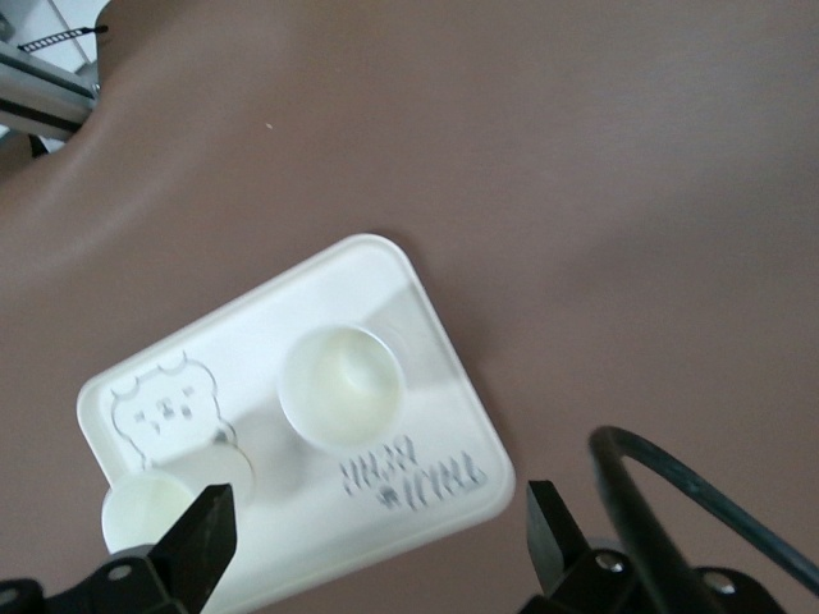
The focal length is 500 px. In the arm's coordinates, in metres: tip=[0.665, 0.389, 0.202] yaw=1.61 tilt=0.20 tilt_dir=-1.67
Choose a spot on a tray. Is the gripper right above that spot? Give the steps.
Tray: at (384, 274)
Going straight down, the gripper lands at: (449, 368)
Offset right in the picture ≈ -0.047 m
Offset up in the picture ≈ 0.068 m
Picture right, in the arm's axes = (cos(yaw), sin(yaw)) = (cos(1.61), sin(1.61)) = (-0.039, 0.999)
Picture up, in the arm's axes = (-sin(yaw), cos(yaw)) = (-0.999, -0.039)
Move = offset right × picture right + offset up × picture up = -0.047 × (-0.039, 0.999) + 0.068 × (-0.999, -0.039) = (-0.066, -0.050) m
Goal = tip + move = (0.665, 0.389) + (-0.066, -0.050) = (0.599, 0.339) m
Distance to move = √((-0.066)² + (-0.050)²) = 0.083 m
Lined up (within 0.02 m)? 0.083 ≥ 0.02, so no
